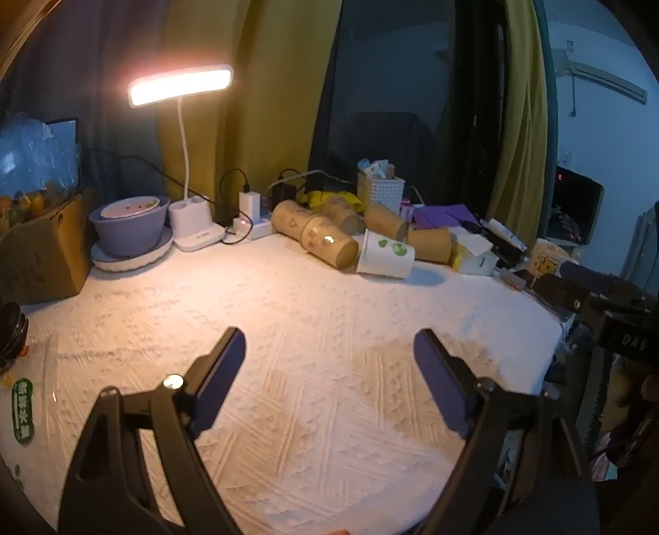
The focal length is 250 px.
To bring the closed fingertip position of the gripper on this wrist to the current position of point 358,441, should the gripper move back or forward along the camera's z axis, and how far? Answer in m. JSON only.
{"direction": "forward", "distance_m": 0.039}

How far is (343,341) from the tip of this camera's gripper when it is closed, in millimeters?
155

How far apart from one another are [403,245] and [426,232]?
0.316 ft

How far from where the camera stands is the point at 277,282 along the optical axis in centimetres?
36.9

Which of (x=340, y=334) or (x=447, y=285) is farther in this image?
(x=447, y=285)

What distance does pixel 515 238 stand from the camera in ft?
1.67

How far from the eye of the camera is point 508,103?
765mm

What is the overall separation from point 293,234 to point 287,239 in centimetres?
3.4

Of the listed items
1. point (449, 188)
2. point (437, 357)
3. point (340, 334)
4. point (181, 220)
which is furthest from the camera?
point (449, 188)

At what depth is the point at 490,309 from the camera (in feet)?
1.12

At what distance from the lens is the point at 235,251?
17.45 inches

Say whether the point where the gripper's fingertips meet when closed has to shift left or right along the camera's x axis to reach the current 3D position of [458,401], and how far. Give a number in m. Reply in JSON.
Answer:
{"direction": "right", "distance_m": 0.044}

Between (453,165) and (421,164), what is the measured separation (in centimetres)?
28.3

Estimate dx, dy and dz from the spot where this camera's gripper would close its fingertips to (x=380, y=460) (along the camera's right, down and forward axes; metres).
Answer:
(0.042, 0.119, 0.023)

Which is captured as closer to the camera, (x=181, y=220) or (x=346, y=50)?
(x=181, y=220)

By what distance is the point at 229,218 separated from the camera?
52.4 cm

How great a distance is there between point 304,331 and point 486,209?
1.18 m

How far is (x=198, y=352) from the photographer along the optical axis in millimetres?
231

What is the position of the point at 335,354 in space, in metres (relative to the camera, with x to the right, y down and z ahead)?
(0.009, 0.094, 0.258)

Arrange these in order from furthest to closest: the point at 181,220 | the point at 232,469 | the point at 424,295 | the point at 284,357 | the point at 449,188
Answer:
the point at 449,188 > the point at 181,220 > the point at 424,295 > the point at 284,357 > the point at 232,469

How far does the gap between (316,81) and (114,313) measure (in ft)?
1.92

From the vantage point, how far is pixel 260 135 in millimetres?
476

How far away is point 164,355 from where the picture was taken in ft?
0.70

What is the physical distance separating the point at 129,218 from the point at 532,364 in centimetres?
62.6

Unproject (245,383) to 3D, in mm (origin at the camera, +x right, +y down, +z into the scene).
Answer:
(-77, 110, 210)

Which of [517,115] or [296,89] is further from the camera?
[517,115]

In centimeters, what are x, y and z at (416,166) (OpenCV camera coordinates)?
(37.8, -42.6, 97.2)
